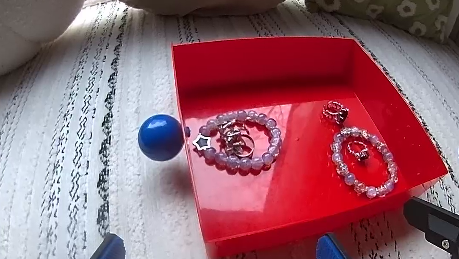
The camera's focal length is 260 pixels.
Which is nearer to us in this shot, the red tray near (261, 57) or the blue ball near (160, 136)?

blue ball

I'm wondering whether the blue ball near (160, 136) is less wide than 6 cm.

Yes

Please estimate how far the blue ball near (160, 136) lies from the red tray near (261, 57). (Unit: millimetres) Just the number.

135

